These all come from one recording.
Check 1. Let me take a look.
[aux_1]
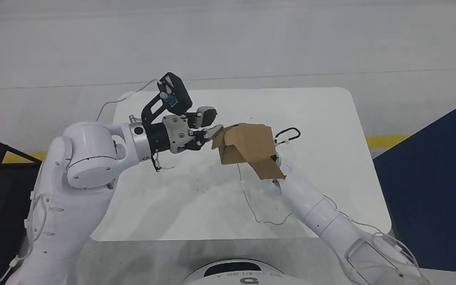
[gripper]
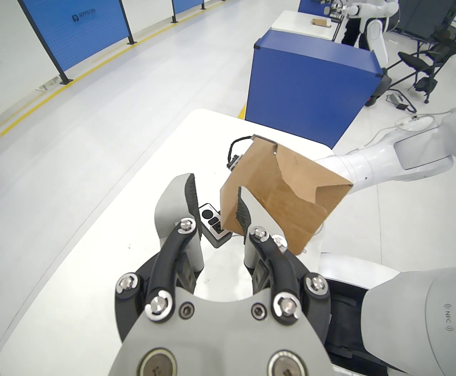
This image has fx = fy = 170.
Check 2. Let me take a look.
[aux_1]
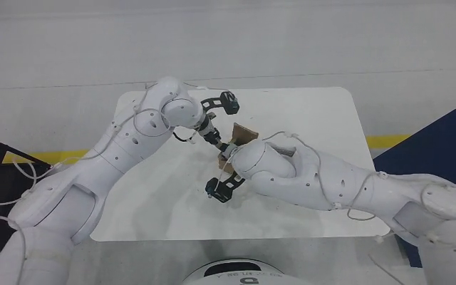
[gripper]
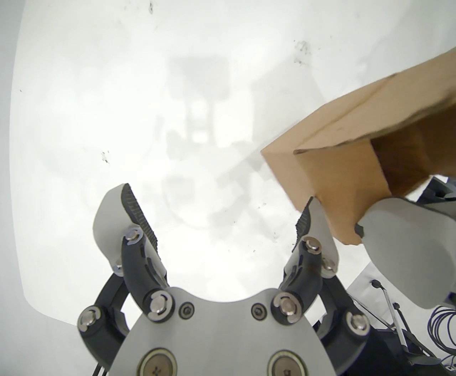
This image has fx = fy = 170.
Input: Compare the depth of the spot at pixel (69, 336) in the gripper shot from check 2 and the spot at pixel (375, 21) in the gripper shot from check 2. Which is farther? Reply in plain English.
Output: Probably the spot at pixel (69, 336) in the gripper shot from check 2.
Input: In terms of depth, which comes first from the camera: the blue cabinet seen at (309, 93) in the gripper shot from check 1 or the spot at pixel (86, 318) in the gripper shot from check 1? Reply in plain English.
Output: The spot at pixel (86, 318) in the gripper shot from check 1, I think.
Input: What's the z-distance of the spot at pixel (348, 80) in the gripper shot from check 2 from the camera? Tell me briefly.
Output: Roughly 193 mm.
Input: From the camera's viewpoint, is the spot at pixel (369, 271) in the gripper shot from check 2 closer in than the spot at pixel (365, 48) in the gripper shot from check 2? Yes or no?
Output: no
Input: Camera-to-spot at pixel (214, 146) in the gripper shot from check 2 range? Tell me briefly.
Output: I'd say 216 mm.
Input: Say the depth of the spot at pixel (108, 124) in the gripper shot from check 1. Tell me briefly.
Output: Approximately 1730 mm.
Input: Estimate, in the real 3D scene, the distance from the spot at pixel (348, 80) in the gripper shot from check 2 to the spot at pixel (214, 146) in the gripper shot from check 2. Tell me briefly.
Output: Close to 179 mm.
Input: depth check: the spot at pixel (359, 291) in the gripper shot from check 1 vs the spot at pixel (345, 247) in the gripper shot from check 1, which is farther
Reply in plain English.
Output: The spot at pixel (345, 247) in the gripper shot from check 1.
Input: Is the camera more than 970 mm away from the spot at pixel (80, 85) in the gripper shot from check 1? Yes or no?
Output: yes
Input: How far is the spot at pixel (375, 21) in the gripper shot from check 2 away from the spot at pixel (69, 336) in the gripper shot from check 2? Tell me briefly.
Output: roughly 2466 mm
